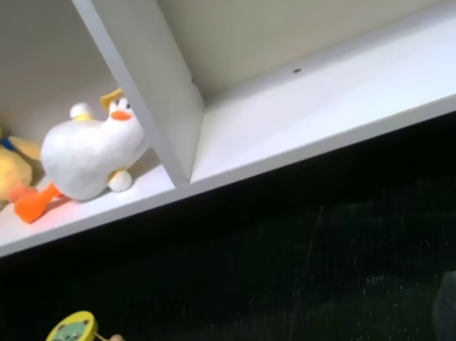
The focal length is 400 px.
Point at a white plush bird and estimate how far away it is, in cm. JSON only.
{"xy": [93, 148], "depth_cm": 34.8}
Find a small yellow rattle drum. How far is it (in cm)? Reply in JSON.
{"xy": [74, 333], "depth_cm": 35.0}
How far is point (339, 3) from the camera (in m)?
0.423
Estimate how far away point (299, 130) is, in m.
0.316
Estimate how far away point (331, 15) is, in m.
0.430
